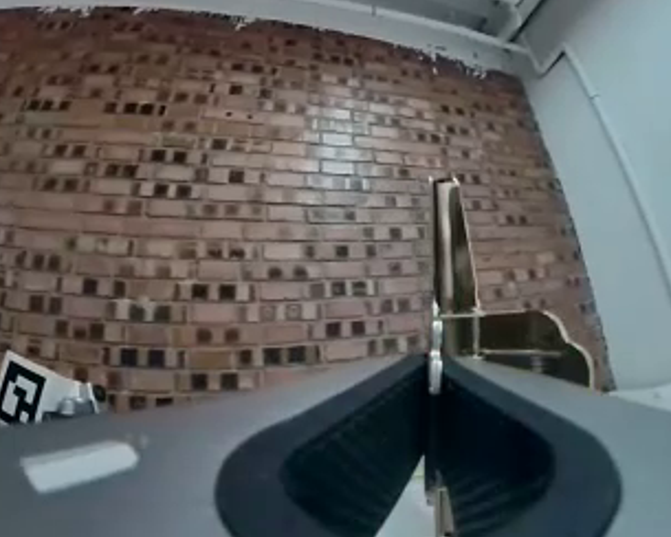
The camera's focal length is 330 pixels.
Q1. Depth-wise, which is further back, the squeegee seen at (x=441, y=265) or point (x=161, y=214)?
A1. That's point (x=161, y=214).

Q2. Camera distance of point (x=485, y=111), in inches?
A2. I'd say 53.5 inches.

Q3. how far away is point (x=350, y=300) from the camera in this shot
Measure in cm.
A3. About 104.4 centimetres from the camera.

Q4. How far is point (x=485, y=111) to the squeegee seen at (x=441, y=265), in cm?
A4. Just about 157.8 centimetres.

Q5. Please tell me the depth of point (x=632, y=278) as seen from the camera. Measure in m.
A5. The depth is 0.985 metres.

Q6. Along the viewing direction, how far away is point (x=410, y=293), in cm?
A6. It's 107.7 centimetres away.

